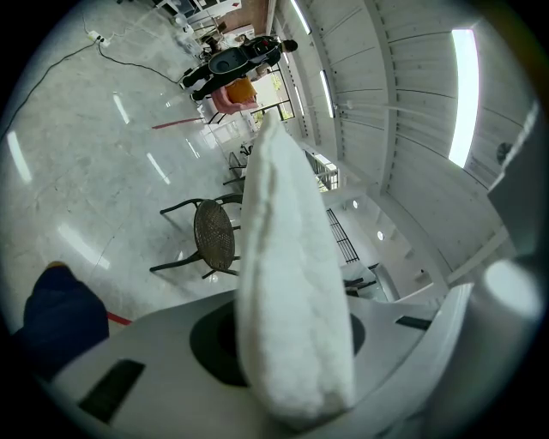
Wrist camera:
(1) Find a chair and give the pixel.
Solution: [210, 236]
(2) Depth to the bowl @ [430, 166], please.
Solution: No bowl in view
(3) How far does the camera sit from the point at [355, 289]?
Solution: Roughly 5.12 m
